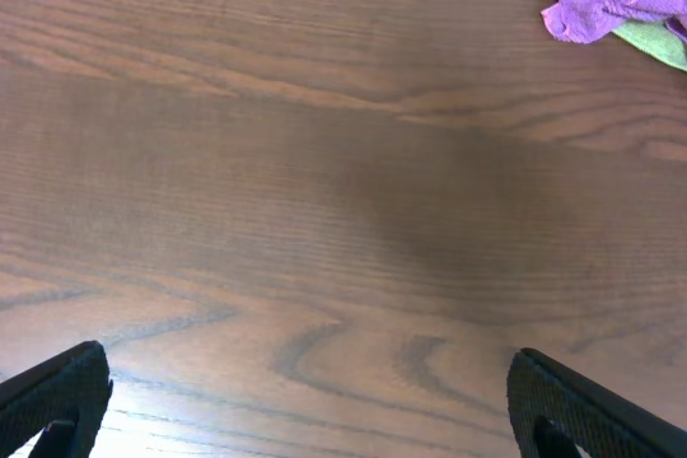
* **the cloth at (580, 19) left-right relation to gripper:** Right.
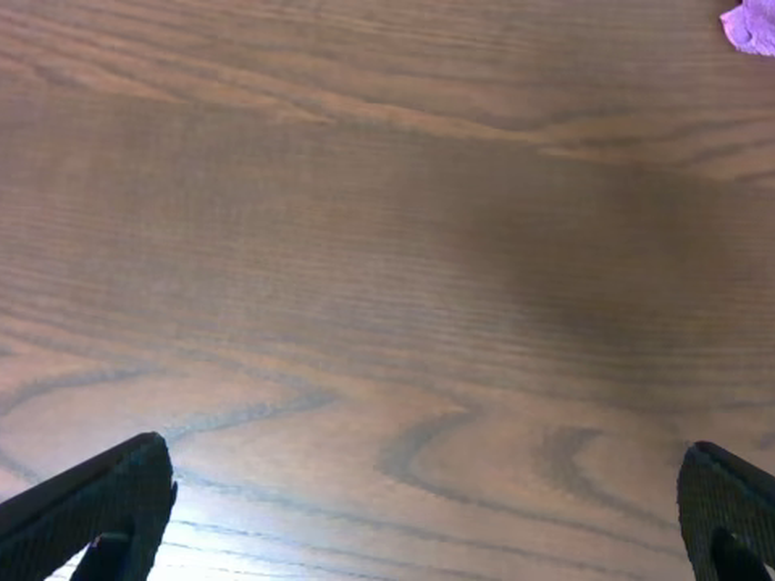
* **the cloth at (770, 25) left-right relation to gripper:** Right.
